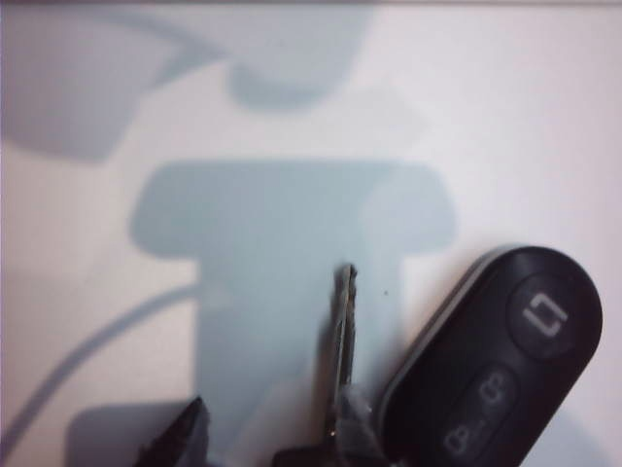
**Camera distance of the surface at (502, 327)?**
0.106 m

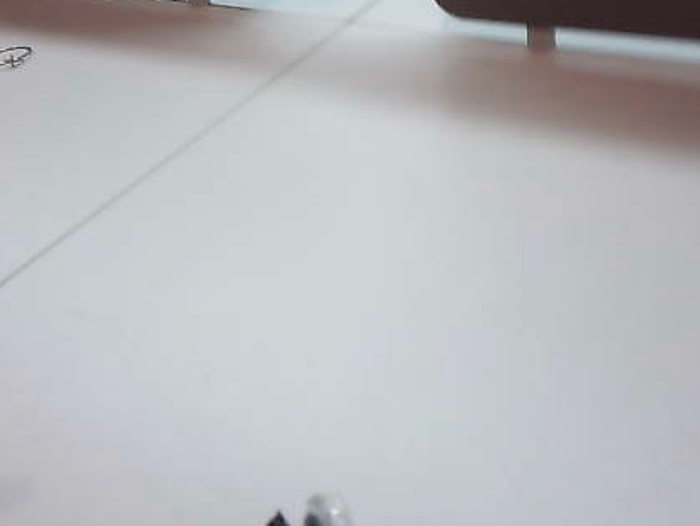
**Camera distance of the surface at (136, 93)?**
0.696 m

